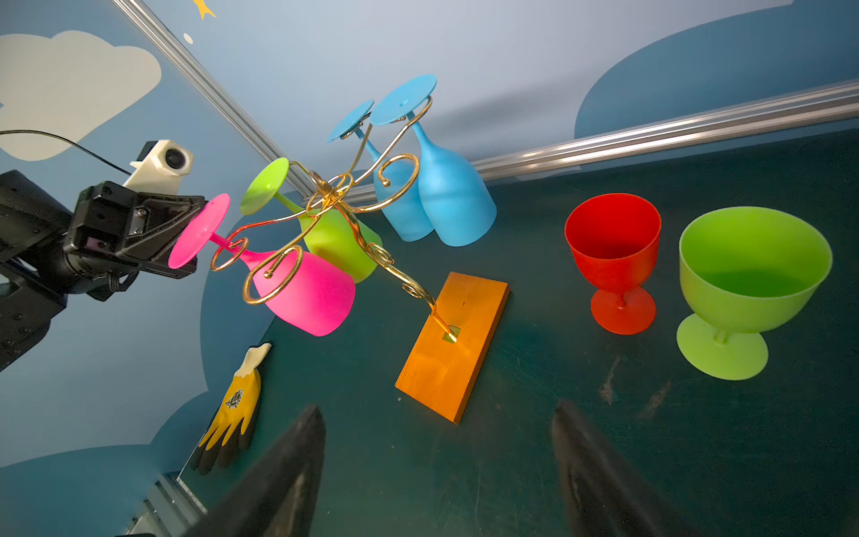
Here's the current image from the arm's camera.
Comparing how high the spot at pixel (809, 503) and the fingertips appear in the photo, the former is lower.
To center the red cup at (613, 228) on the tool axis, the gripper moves 208 mm right and 45 mm down.
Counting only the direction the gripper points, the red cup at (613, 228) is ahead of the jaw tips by 262 mm.
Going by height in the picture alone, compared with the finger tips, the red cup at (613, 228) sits higher.
